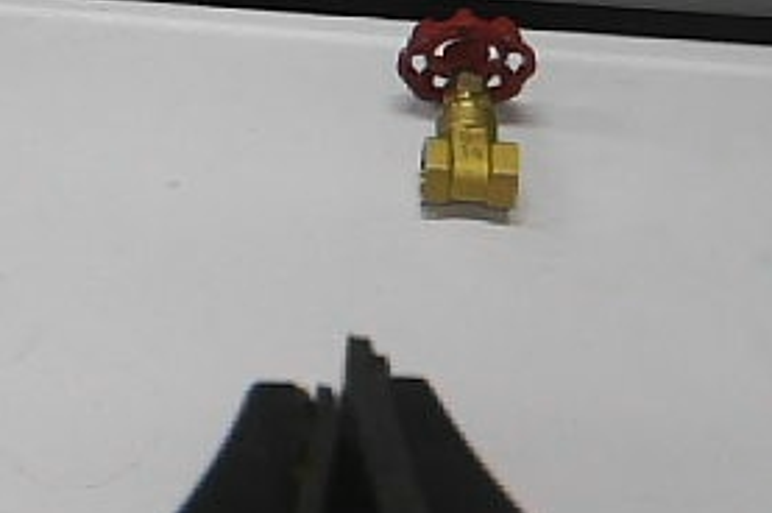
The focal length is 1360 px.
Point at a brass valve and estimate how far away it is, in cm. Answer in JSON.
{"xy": [464, 62], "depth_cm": 51.9}
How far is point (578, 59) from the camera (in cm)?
57.1
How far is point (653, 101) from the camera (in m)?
0.552
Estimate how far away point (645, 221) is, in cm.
49.7
